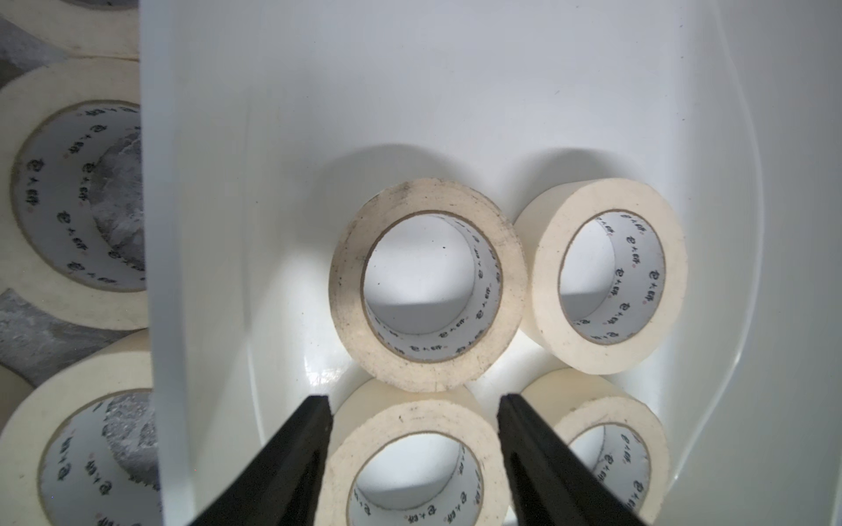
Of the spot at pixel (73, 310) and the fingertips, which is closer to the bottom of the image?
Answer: the fingertips
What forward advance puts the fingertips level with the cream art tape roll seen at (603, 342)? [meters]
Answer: 0.079 m
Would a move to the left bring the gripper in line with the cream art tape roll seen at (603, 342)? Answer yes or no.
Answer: no
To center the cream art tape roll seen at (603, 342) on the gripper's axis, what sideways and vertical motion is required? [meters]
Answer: 0.120 m right, then 0.047 m down
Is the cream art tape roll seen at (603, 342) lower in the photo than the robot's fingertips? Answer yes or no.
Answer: no
